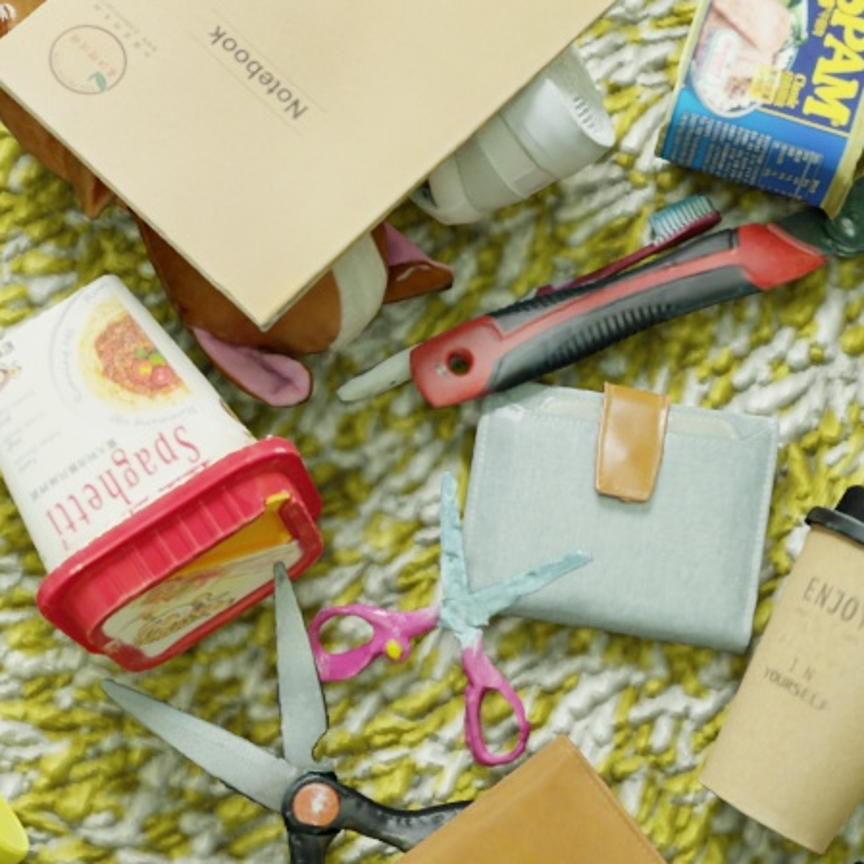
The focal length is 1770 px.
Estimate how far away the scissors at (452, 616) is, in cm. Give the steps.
Edges: (309, 621), (527, 739)
True span across the line of sight ≈ 10.4 cm
Apparent span = √((527 - 309)² + (739 - 621)²) = 248 px
Depth = focal length × true span / apparent span = 1770 × 10.4 / 248 = 74.2 cm
